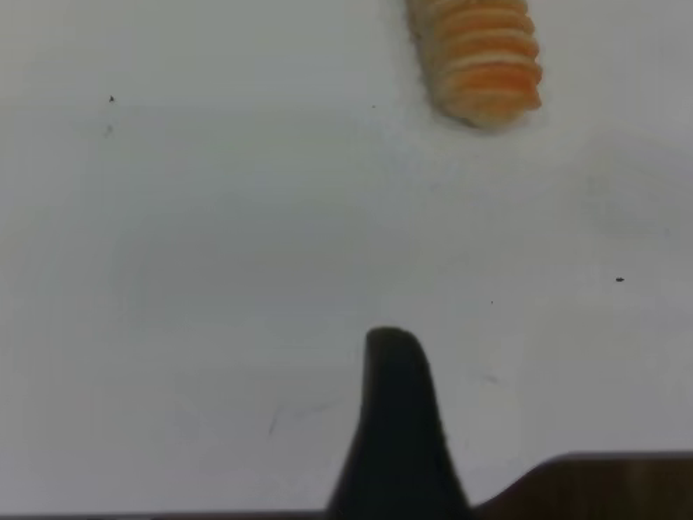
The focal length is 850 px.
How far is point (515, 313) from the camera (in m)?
0.444
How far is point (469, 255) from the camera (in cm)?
45.8
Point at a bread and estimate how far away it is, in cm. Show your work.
Pixel: (475, 16)
Edge pixels: (412, 34), (525, 1)
Apparent size = sqrt((525 - 412)^2 + (34 - 1)^2) = 118 px
Actual size: about 6.6 cm
Depth = focal length * actual size / apparent size = 850 * 6.6 / 118 = 47.5 cm
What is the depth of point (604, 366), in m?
0.432
